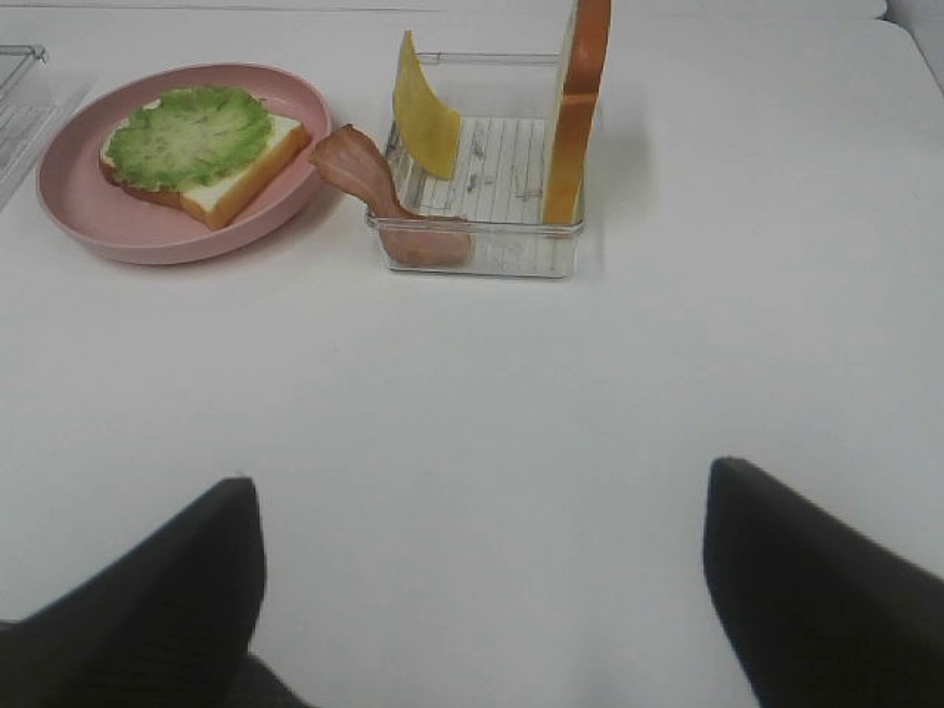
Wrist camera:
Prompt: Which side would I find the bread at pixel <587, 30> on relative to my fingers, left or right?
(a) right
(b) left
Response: (a)

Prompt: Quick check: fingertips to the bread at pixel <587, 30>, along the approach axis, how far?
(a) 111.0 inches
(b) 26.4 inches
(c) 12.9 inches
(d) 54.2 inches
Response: (c)

